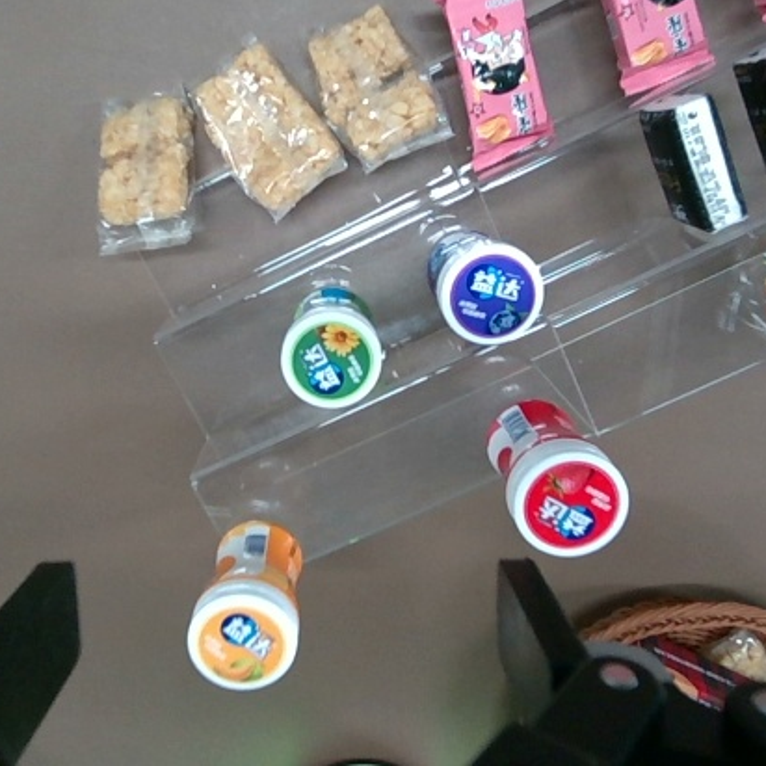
the orange bottle seen at (246, 607) length estimate	9.1 cm.
gripper opening for the orange bottle seen at (246, 607)	5.1 cm.
the orange bottle seen at (246, 607) depth (from camera)	34.7 cm.
